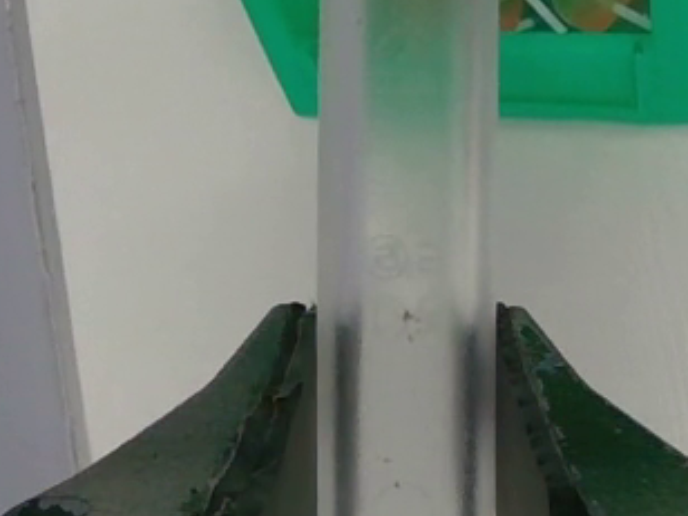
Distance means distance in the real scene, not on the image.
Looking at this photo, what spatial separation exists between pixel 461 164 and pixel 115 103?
276mm

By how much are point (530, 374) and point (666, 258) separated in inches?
7.32

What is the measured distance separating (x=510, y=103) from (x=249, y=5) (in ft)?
0.27

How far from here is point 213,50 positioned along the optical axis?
1.183 feet

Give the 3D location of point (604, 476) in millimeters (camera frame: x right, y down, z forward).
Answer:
(22, 18, 81)

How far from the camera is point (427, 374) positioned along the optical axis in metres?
0.13

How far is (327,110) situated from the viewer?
0.14m

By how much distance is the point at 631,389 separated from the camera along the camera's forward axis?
28.4 centimetres

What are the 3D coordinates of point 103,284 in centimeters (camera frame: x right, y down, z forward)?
(-9.1, 1.0, 38.1)

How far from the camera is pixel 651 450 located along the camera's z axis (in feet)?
0.29

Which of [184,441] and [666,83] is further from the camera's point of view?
[666,83]

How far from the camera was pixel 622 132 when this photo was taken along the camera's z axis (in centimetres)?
28.6

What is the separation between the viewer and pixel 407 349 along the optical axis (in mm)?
131

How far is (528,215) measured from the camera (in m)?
0.30

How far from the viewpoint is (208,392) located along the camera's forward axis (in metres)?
0.11

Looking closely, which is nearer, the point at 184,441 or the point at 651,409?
the point at 184,441

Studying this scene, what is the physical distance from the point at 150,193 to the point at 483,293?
258 mm

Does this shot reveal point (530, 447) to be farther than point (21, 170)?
No

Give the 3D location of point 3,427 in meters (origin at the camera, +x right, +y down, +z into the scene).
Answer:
(-0.136, 0.068, 0.405)

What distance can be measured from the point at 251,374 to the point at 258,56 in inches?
9.95

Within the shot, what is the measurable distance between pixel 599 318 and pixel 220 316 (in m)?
0.14

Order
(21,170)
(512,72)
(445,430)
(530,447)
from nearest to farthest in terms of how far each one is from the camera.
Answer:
(530,447), (445,430), (512,72), (21,170)

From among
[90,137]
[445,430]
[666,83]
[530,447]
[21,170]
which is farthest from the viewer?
[21,170]
